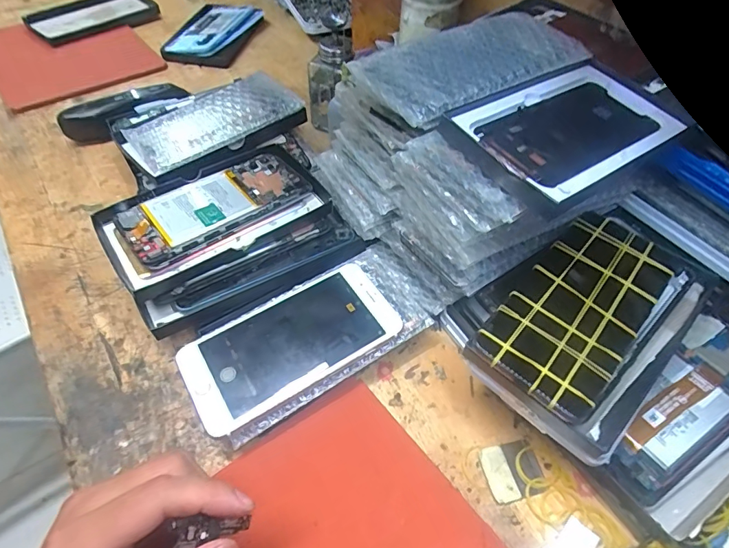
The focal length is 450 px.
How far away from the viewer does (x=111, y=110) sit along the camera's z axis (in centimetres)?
49.5

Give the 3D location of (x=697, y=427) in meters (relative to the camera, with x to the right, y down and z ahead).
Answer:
(0.217, 0.100, 0.292)

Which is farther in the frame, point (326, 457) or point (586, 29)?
point (586, 29)

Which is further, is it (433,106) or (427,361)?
(427,361)

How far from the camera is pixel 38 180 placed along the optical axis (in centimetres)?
46.8

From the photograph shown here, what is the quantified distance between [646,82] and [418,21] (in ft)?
0.916

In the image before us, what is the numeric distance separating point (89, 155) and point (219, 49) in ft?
0.777

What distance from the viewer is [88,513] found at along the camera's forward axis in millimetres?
213

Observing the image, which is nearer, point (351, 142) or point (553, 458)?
point (553, 458)

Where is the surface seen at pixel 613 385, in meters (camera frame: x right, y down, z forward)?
(0.155, 0.069, 0.278)

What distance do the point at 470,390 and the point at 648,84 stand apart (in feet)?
0.921

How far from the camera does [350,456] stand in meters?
0.305

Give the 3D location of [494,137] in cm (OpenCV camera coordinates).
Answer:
(8.4, -8.9, 29.2)

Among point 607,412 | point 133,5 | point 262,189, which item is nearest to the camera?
point 607,412

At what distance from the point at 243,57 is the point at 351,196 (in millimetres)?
366

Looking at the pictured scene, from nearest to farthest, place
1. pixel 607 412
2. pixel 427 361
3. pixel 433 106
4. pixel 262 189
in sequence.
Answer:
pixel 607 412
pixel 433 106
pixel 427 361
pixel 262 189

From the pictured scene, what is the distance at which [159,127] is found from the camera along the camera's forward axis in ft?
1.474

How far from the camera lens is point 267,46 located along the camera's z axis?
65.7cm

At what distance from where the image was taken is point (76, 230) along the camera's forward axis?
43.1 cm

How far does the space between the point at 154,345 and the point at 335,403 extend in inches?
6.09

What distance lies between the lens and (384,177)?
1.207ft

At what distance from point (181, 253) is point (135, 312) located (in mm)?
70

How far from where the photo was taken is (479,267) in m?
0.328
